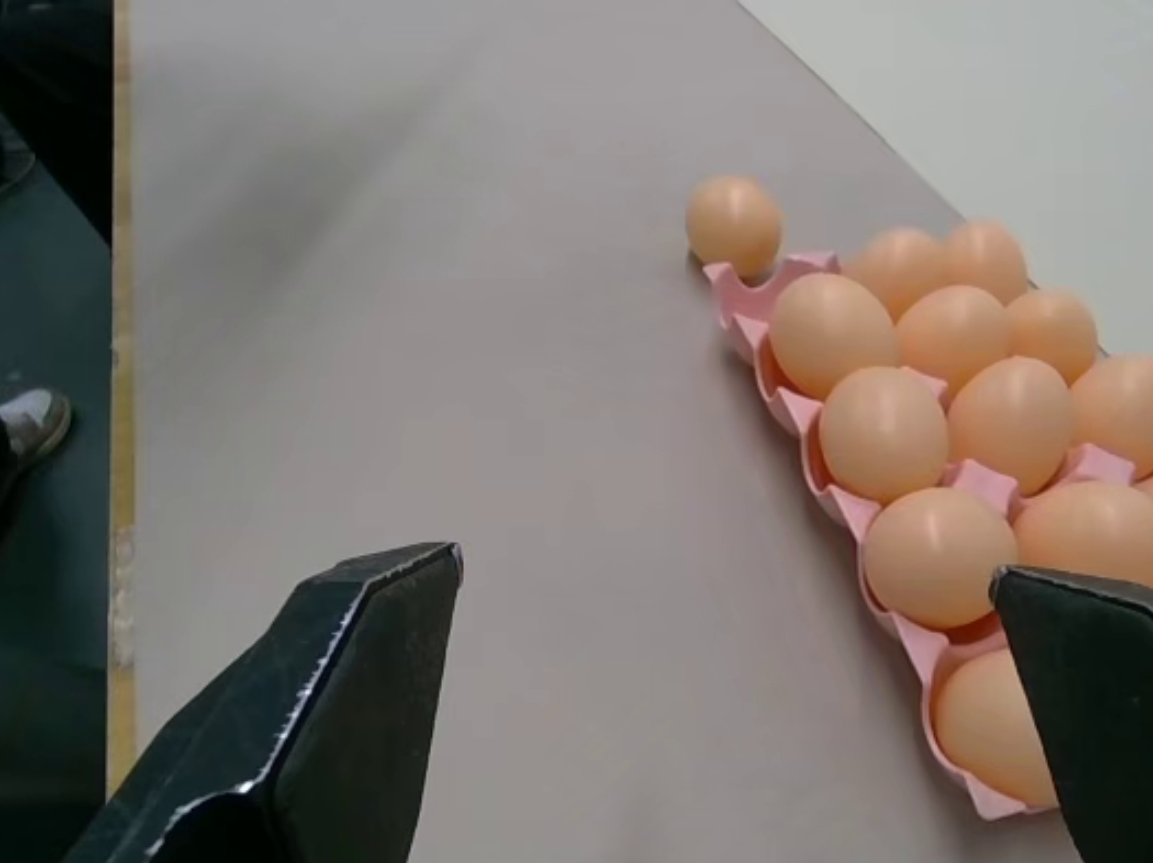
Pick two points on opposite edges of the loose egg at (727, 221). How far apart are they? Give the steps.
Physical span ≈ 4.3 cm
Edge pixels: (688, 207), (783, 242)
Span in the image = √((783 − 688)² + (242 − 207)²) = 101 px
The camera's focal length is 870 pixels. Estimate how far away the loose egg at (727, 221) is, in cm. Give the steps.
Distance from the camera = focal length × physical span ÷ span in the image = 870 × 4.3 ÷ 101 = 37.0 cm
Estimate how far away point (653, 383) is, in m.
0.334
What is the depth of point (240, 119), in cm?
44.9
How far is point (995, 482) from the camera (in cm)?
26.8
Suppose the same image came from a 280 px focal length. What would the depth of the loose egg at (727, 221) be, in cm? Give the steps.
Distance from the camera = focal length × physical span ÷ span in the image = 280 × 4.3 ÷ 101 = 11.9 cm
